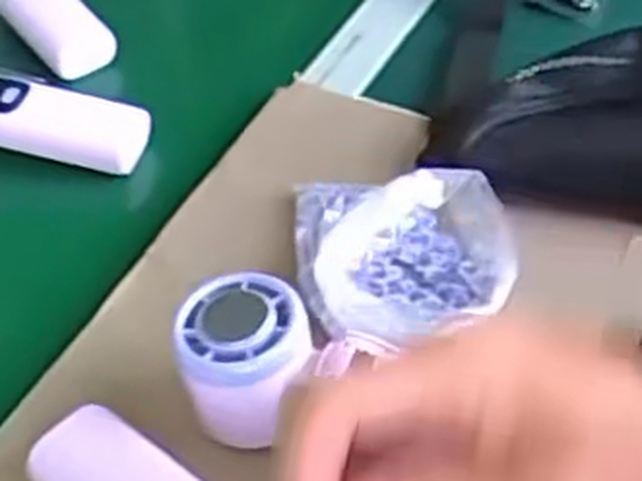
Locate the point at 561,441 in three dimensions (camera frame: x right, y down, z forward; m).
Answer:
(0.064, 0.053, 0.288)

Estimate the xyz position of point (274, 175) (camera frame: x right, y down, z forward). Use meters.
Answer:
(-0.026, -0.037, 0.607)

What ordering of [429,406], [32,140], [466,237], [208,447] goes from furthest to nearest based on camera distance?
1. [32,140]
2. [466,237]
3. [208,447]
4. [429,406]

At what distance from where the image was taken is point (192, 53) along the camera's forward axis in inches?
53.80

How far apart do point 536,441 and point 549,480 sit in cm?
1.1

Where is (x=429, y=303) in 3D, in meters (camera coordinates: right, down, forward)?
(0.050, 0.029, 0.503)

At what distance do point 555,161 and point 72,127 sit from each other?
0.870 feet

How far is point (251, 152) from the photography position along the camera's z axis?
61.0 centimetres

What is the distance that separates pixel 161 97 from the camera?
139.2 centimetres

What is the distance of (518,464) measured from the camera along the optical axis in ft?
0.943

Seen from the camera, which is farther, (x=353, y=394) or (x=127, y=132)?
(x=127, y=132)

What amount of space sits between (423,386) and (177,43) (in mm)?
1116

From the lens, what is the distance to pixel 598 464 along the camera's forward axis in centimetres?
28.8

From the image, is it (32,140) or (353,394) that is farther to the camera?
(32,140)

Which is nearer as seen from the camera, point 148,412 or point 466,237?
point 148,412

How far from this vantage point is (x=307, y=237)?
21.14 inches

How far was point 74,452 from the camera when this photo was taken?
1.416ft

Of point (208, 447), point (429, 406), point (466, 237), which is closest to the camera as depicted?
point (429, 406)

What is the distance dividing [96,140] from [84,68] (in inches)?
3.84

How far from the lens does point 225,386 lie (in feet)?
1.397

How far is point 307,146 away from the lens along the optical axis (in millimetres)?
613

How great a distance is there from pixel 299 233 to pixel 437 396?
10.09 inches

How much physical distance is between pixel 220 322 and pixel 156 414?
0.227ft
